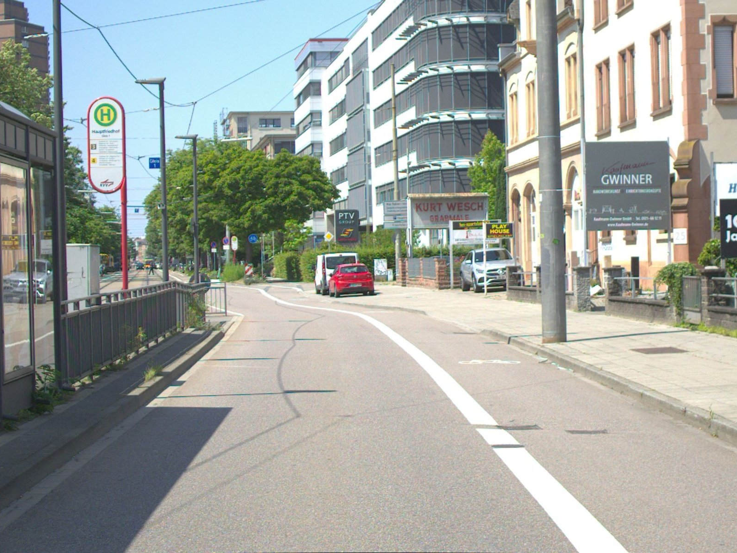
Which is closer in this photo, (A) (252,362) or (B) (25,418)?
(B) (25,418)

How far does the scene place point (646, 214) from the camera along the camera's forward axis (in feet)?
130

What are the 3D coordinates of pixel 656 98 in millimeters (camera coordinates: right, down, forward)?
(8001, -4911, 43882)

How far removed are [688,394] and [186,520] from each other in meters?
8.36

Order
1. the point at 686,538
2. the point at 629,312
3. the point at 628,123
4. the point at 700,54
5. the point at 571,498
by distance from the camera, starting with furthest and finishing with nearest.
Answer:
the point at 628,123, the point at 700,54, the point at 629,312, the point at 571,498, the point at 686,538

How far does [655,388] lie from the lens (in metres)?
17.2

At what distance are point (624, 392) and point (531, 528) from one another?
9324 millimetres

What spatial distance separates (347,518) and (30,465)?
8.63ft

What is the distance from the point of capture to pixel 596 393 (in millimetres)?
17987

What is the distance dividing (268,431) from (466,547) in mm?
5901

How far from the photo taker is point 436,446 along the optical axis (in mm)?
12990

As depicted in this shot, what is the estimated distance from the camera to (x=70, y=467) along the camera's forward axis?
11.4 meters

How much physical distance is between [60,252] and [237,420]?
7.64 feet

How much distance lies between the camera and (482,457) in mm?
12251

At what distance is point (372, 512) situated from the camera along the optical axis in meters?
9.54

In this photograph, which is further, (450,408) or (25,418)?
(450,408)

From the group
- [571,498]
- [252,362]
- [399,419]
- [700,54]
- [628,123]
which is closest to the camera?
[571,498]

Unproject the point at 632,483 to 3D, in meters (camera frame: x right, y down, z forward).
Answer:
(1.77, 1.38, 10.63)

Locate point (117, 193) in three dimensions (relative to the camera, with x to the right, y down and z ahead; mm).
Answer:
(-3658, -1196, 22963)

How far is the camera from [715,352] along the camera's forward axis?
22.1 metres

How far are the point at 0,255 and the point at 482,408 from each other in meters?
5.76

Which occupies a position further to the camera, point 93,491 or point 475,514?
point 93,491

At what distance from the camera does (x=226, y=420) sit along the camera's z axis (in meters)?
15.1
